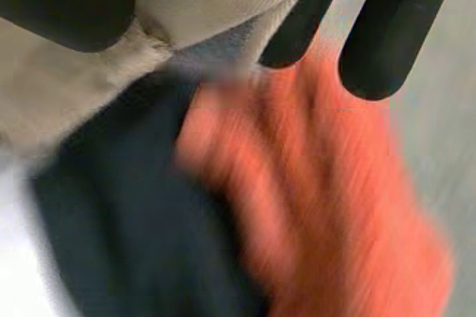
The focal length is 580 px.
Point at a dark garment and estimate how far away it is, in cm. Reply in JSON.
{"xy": [144, 245], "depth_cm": 24.2}
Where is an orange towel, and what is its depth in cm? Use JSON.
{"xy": [350, 260], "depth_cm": 21.9}
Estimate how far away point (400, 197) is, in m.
0.246
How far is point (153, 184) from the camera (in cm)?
23.8
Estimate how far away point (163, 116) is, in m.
0.245
